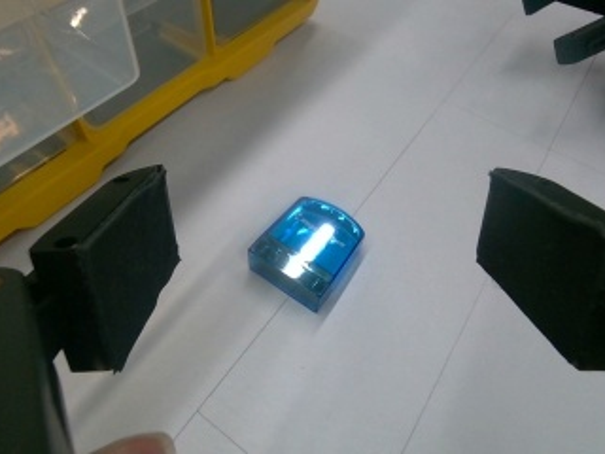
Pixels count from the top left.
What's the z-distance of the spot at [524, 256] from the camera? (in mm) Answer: Looks like 91 mm.
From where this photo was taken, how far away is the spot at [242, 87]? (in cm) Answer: Close to 34.2 cm.
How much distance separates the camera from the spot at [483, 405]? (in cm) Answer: Close to 21.2 cm.
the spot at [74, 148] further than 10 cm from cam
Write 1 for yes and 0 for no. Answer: 1
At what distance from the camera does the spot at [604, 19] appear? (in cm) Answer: The camera is 29.3 cm from the spot at [604, 19].
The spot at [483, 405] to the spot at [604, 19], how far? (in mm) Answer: About 282 mm, straight-line.
